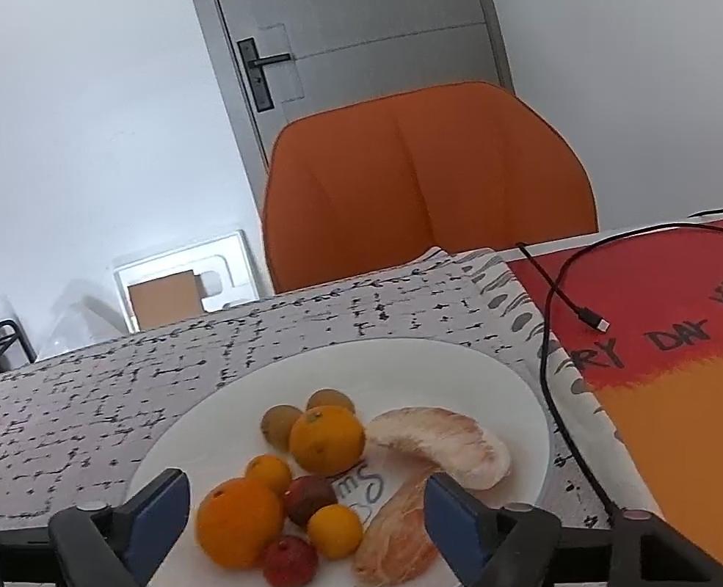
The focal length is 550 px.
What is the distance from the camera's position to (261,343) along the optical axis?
442mm

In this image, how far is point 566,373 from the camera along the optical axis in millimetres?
298

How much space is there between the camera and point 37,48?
4.703ft

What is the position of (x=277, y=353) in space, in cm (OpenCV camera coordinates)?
(-6.4, 4.6, 41.7)

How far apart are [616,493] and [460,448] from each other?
7.5 centimetres

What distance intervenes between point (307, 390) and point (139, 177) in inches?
60.46

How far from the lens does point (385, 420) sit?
0.875 ft

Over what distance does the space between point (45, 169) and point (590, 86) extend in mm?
1636

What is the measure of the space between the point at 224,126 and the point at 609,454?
1.582m

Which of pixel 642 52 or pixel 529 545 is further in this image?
pixel 642 52

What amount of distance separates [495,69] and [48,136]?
1.450 metres

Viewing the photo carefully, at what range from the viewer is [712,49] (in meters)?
0.672

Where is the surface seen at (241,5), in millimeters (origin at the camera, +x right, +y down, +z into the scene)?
(-336, -877, 1464)

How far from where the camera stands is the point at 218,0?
57.02 inches

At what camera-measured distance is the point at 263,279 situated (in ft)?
5.808

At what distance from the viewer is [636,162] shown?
1.047 m

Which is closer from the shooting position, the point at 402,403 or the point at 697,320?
the point at 402,403

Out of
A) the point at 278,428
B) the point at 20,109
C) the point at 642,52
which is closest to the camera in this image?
the point at 278,428

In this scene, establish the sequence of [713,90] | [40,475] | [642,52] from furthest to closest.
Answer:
[642,52]
[713,90]
[40,475]

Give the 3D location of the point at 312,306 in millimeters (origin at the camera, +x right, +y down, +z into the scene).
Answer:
(-44, 11, 494)

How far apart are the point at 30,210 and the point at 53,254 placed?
0.587ft

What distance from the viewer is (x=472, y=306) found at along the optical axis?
0.415 m

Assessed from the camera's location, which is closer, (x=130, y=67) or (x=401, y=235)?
(x=401, y=235)
